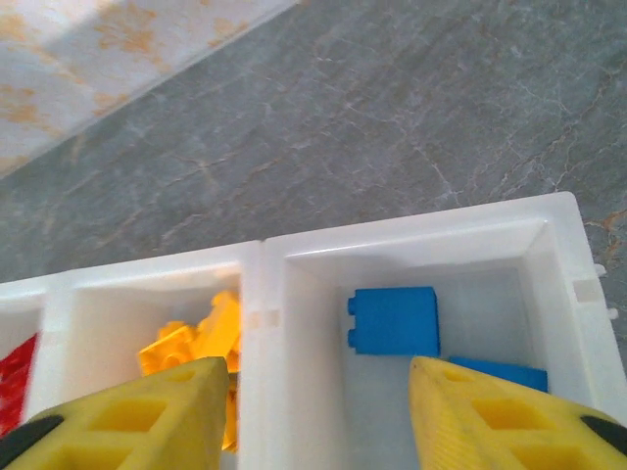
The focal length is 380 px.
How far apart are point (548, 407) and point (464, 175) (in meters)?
0.179

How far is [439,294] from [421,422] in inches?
5.21

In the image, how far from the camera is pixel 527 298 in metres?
0.191

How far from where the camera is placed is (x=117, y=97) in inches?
14.65

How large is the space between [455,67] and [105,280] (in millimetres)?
246

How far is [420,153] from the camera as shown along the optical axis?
0.240 metres

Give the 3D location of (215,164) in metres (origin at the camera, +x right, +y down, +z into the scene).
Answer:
(-0.079, -0.053, 0.297)

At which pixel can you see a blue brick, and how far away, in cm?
(392, 320), 18.2 cm

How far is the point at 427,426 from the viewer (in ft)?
0.261

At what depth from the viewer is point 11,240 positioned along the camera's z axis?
14.04 inches

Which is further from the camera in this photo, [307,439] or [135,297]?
[135,297]

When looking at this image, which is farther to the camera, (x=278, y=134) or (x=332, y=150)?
(x=278, y=134)

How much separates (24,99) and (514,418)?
454 millimetres

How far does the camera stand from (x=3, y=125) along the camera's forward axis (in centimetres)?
37.5

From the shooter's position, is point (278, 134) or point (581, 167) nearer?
point (581, 167)

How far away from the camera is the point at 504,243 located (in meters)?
0.152

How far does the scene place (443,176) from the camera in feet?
0.757

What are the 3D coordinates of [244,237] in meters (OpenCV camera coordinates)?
(-0.051, 0.004, 0.267)

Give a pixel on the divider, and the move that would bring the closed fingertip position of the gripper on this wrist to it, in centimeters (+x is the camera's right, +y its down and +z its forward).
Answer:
(263,323), offset (-2.2, 0.2, 6.2)
